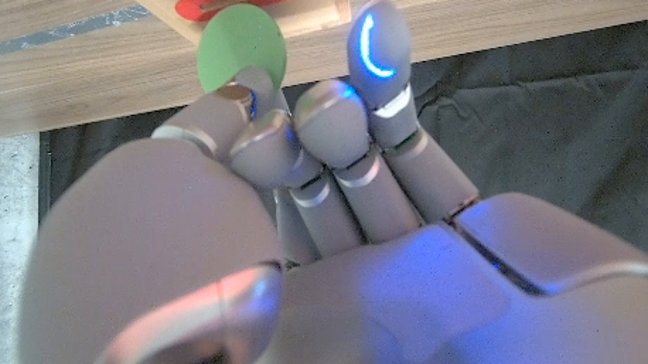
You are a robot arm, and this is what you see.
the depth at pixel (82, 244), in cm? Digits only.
5.0

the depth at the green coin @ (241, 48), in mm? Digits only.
124

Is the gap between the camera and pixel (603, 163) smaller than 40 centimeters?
no

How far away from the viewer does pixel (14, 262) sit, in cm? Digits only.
61.5

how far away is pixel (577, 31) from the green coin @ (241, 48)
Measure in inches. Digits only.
22.4

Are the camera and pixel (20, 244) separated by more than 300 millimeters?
yes

